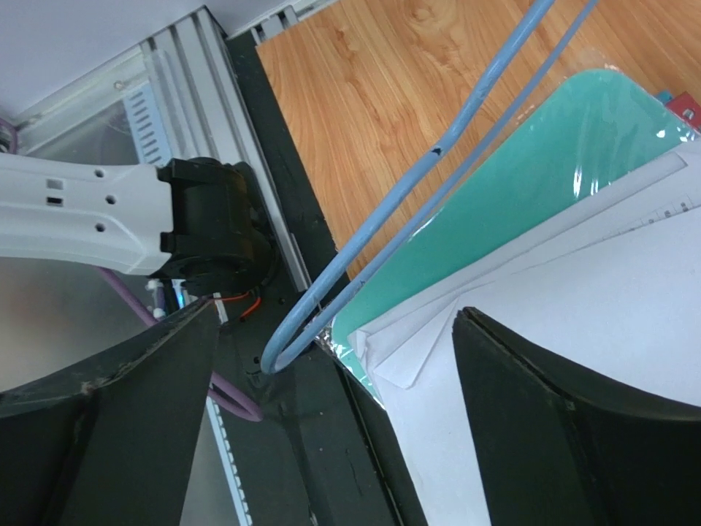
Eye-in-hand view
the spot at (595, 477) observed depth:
68 millimeters
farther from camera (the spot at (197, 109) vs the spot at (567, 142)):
the spot at (197, 109)
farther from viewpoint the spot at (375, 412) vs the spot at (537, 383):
the spot at (375, 412)
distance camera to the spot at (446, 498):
349 millimeters
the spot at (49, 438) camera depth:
63 millimeters
